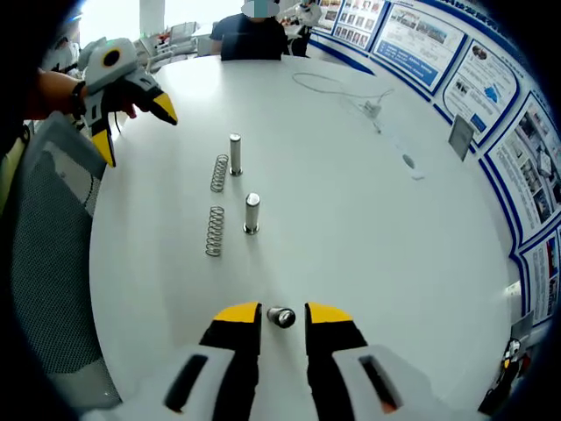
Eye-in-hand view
closest to cam between the surface at (x=330, y=148) and the surface at (x=365, y=325)?
Answer: The surface at (x=365, y=325)
What is the Euclidean distance between the surface at (x=268, y=194) and the surface at (x=407, y=225)? Give it in centimeters. No need to be exact. Say it as you would aloud.
Answer: Twenty-two centimetres
Which is closer to the camera if you compare the surface at (x=275, y=338) and the surface at (x=407, y=225)?
Answer: The surface at (x=275, y=338)
Is it more than 60 centimetres from the camera to the surface at (x=284, y=138)?
Answer: No
Measure the straight-line distance from the surface at (x=275, y=338) to the surface at (x=294, y=133). Give it in centimeters. No need to be exact. Say it as you would aloud.
Answer: Twenty-nine centimetres
Depth to the surface at (x=294, y=133), please. Give it in centimeters. No need to be exact. Say it as you would aloud.
Answer: Twenty-nine centimetres
Check whether the distance from the camera to the surface at (x=268, y=194) is below 12 centimetres.
Answer: No
What distance separates the surface at (x=284, y=138) from the surface at (x=330, y=148)? Give it in centimeters. No need to be exact. Say it as you would aloud.
Answer: Eight centimetres
